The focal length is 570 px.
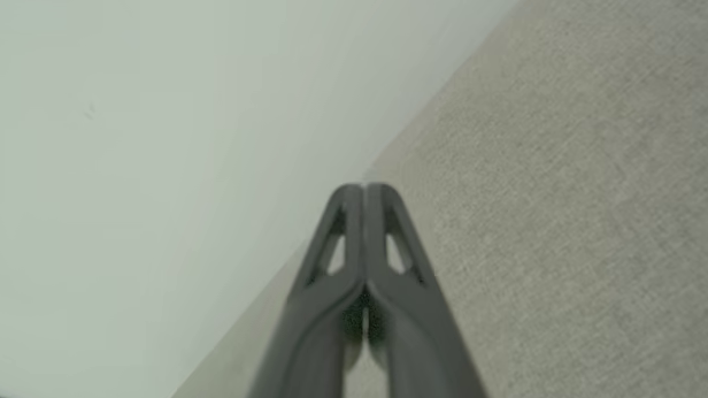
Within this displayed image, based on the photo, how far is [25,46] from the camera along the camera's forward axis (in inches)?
25.34

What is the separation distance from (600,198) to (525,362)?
74 mm

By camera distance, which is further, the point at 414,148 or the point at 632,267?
the point at 414,148

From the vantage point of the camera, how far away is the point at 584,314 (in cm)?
21.5

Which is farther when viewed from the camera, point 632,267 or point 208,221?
point 208,221

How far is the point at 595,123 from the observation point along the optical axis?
25.9cm

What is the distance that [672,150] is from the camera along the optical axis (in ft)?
0.710

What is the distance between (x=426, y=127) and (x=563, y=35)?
132mm

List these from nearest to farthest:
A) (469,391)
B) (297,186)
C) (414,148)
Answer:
(469,391) < (414,148) < (297,186)

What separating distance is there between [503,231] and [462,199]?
0.167ft

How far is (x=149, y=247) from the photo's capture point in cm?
81.6

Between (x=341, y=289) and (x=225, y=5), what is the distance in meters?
0.594

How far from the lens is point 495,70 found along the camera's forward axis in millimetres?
380

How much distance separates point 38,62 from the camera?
65.5cm

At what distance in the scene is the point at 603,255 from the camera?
0.220m

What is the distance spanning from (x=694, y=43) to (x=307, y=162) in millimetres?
530

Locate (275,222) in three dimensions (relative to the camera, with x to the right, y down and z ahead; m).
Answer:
(-0.109, 0.030, 0.780)

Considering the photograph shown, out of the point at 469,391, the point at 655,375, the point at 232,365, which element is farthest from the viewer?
the point at 232,365

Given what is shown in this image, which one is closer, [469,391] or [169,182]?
[469,391]

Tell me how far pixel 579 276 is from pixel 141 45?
1.875 feet

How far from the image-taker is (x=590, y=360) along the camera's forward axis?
203 mm

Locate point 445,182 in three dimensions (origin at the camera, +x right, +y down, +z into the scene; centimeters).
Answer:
(5.7, -1.1, 35.4)

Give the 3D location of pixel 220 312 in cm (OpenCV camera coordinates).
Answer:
(-20.8, 17.3, 88.6)
